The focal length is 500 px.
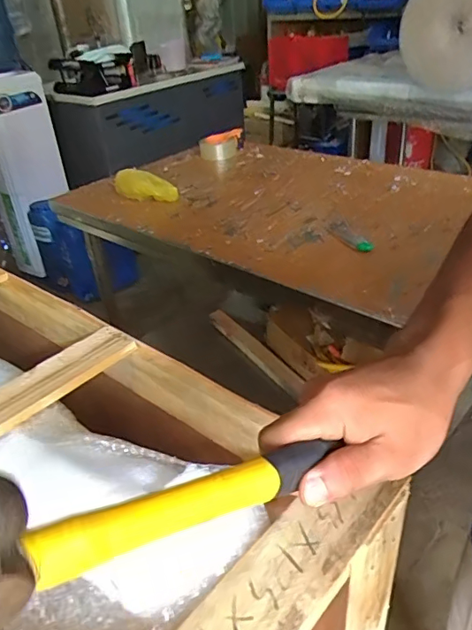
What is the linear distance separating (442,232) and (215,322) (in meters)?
0.952

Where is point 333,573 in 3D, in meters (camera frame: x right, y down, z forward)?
(0.071, 0.189, 0.367)

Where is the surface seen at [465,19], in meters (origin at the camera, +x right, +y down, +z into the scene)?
(0.763, -0.983, 1.666)

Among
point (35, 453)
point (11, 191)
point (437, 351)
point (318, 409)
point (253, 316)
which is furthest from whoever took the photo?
point (11, 191)

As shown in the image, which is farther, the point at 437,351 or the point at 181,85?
the point at 181,85

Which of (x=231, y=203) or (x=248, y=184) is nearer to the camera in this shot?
(x=231, y=203)

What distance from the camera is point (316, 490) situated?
10.41 inches

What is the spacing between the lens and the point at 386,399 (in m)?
0.288

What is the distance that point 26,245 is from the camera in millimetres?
2347

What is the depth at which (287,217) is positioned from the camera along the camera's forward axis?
1.239 meters

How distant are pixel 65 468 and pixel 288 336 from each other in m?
1.126

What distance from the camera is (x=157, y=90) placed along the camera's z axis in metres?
2.432

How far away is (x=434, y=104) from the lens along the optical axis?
200.5cm

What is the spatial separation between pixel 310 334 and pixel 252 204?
481mm

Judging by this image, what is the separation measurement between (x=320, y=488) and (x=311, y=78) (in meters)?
2.301

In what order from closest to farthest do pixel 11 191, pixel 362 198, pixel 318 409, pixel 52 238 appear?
1. pixel 318 409
2. pixel 362 198
3. pixel 52 238
4. pixel 11 191

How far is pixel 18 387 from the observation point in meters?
0.564

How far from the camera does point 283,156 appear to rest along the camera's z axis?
5.302ft

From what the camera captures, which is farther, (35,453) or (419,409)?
(35,453)

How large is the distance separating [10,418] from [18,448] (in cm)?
4.4

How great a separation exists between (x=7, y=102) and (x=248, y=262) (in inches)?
59.05

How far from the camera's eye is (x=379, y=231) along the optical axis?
3.712 feet

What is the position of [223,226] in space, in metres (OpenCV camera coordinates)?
(-0.031, -0.214, 1.208)
